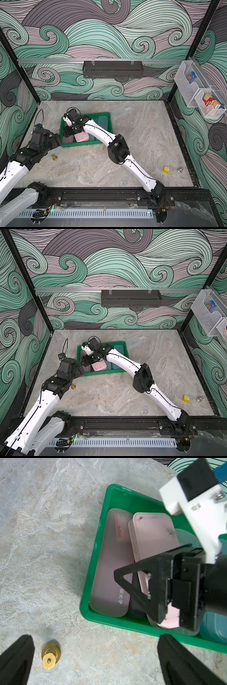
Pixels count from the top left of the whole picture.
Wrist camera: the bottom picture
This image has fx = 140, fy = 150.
the pink pencil case near column 153, row 537 lateral offset from jaws = 109 mm to the right
forward fingertip travel left to the pink pencil case near column 153, row 537 = 200 mm
